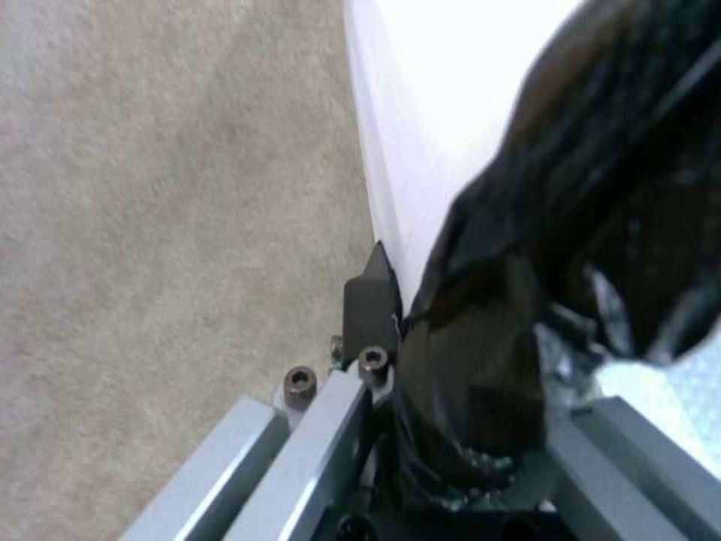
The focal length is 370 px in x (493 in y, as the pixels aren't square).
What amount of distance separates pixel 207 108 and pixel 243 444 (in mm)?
324

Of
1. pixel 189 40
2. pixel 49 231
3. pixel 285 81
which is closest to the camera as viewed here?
pixel 49 231

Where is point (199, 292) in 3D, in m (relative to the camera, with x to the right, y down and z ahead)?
(-0.147, 0.015, 0.334)

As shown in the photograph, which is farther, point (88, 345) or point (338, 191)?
point (338, 191)

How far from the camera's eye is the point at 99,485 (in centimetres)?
29.8

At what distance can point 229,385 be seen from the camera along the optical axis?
1.142ft

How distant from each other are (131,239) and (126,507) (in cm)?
17.1

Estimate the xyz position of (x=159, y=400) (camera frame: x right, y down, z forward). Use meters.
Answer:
(-0.176, 0.085, 0.319)

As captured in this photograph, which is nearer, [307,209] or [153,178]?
[153,178]

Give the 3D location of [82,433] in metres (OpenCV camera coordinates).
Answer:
(-0.224, 0.098, 0.293)

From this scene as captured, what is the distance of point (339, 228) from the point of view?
416 millimetres

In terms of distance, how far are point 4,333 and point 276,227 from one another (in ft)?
0.717

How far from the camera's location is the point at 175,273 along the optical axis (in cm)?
32.5

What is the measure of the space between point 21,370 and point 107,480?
0.091m

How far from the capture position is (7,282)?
272 mm

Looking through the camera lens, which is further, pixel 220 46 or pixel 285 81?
pixel 285 81

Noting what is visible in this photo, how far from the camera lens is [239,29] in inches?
14.20

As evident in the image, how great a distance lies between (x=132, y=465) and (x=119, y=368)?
6.4 centimetres

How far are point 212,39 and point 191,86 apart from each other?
43 mm

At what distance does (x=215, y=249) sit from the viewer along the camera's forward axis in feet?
1.120

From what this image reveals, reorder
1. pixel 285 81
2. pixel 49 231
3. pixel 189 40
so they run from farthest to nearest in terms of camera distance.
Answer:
pixel 285 81, pixel 189 40, pixel 49 231

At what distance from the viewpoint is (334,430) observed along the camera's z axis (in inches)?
2.98

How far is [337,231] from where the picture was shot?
414 mm
